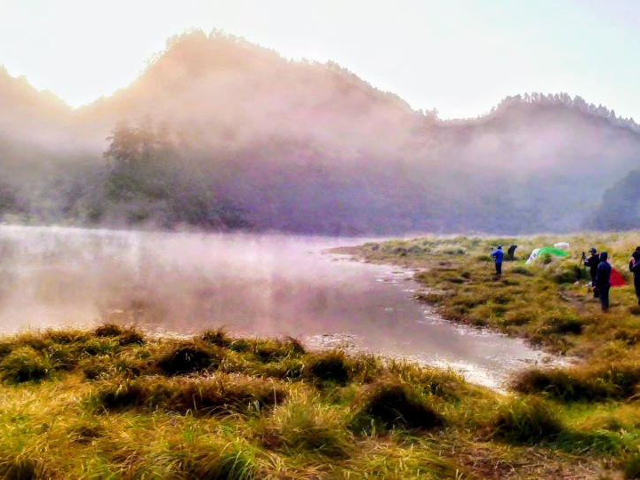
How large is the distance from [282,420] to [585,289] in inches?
803

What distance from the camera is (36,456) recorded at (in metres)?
5.17

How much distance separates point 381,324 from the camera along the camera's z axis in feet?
55.8

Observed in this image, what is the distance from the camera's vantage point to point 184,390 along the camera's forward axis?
7837 millimetres

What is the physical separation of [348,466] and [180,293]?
1760 centimetres

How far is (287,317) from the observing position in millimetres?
17663

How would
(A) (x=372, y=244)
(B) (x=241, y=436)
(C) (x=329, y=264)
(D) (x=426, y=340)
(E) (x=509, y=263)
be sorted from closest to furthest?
(B) (x=241, y=436)
(D) (x=426, y=340)
(E) (x=509, y=263)
(C) (x=329, y=264)
(A) (x=372, y=244)

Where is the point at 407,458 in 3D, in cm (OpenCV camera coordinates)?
(116, 290, 592)

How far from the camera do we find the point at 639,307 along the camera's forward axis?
16.9m

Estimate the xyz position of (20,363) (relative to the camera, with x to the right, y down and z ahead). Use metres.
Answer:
(-6.26, 2.57, 9.14)

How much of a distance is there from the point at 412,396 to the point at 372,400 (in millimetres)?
707

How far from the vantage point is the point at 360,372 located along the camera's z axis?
9948mm

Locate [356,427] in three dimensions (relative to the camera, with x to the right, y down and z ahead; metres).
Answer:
(0.59, 3.02, 7.18)

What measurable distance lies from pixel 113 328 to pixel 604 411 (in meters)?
11.5

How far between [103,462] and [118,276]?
23779 millimetres

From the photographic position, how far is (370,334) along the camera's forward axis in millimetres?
15341

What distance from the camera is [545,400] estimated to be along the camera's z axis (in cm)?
861

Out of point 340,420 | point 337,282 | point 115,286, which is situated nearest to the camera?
point 340,420

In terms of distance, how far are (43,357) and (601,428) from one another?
10.9m

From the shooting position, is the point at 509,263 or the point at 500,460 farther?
the point at 509,263

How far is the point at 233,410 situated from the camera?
7.52 metres

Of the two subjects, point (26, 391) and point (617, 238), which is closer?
point (26, 391)

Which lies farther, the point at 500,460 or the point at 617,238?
the point at 617,238
